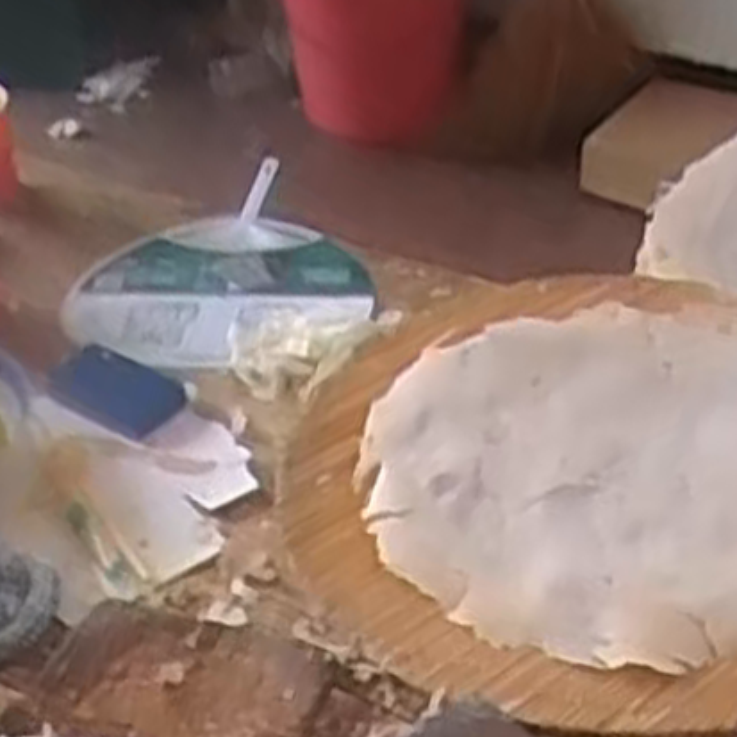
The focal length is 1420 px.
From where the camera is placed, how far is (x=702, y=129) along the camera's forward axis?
260.8cm

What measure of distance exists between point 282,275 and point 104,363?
20.2cm

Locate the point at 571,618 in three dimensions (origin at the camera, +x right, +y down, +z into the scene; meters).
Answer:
(0.120, 0.147, 0.823)

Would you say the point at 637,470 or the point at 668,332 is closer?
the point at 637,470

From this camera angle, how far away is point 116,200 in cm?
131.9

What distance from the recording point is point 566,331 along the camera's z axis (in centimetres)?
107.8

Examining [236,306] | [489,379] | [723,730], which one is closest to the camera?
[723,730]

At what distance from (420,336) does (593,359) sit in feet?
0.472

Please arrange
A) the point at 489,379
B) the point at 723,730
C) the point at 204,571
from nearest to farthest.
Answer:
the point at 723,730
the point at 204,571
the point at 489,379

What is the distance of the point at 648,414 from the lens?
0.966 m

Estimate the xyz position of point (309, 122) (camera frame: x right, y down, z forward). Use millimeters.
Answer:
(-104, -446, 2681)

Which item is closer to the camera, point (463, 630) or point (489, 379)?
point (463, 630)

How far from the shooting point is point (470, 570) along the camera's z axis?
852 mm

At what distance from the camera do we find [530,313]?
110.1cm

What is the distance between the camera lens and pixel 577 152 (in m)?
2.525

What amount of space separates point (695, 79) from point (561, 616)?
6.469 feet

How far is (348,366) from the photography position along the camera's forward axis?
1067 millimetres

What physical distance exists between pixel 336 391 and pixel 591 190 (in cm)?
162.3

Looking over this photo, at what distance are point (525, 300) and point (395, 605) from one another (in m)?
0.348

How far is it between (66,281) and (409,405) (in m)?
0.355

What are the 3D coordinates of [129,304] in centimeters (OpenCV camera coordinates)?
(-19.0, -5.0, 116.7)

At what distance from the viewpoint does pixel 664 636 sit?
2.639 ft

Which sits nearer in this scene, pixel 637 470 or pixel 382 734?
pixel 382 734
